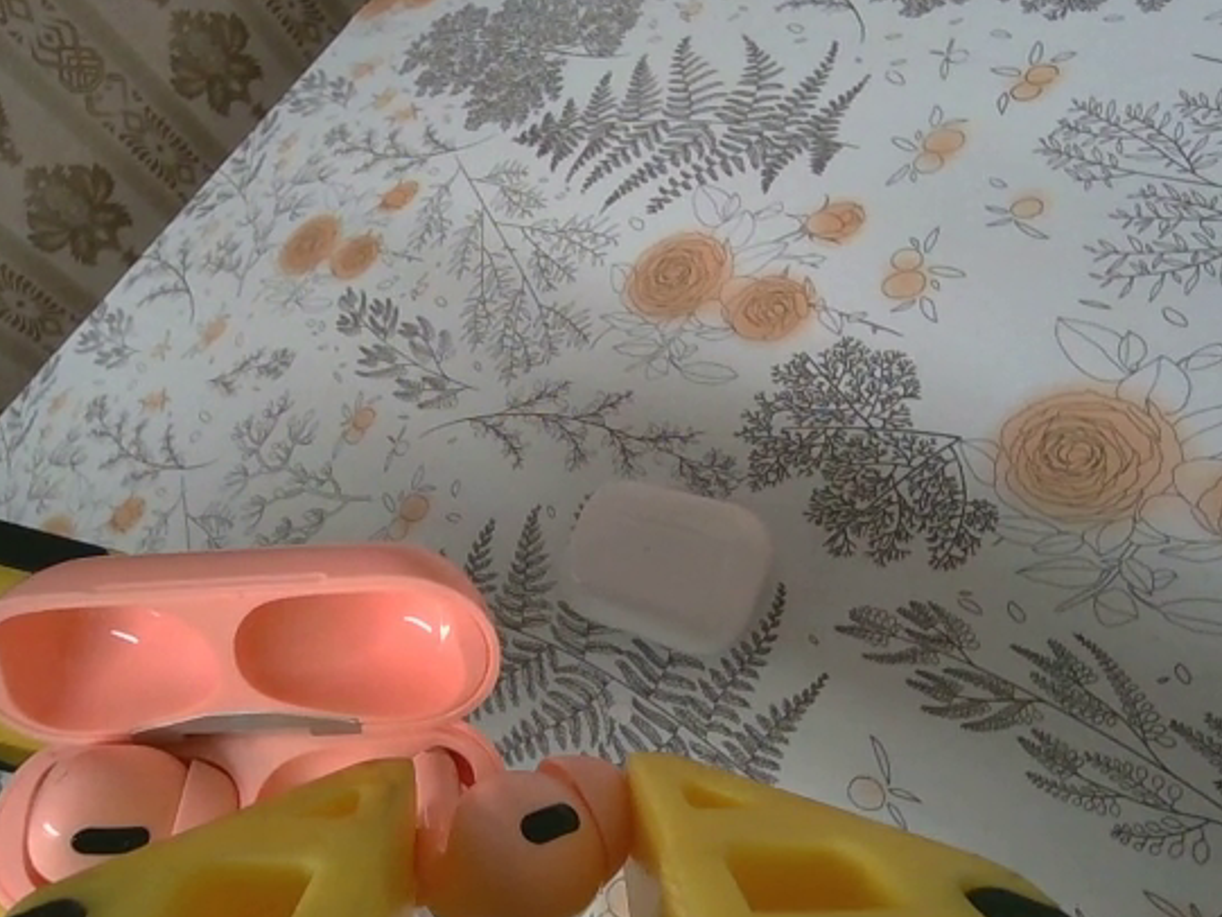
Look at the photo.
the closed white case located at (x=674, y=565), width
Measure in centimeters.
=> about 5.8cm
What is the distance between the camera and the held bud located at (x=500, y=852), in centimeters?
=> about 8.3cm
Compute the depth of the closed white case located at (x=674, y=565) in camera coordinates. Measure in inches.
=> about 9.6in
